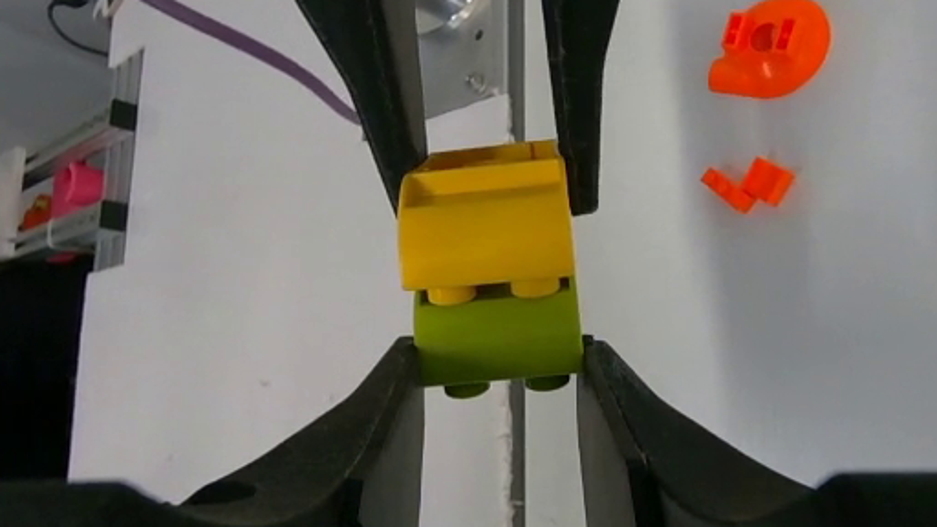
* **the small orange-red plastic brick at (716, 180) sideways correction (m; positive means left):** -0.092
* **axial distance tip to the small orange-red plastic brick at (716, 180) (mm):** 150
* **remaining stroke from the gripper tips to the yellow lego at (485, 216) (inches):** 0.4
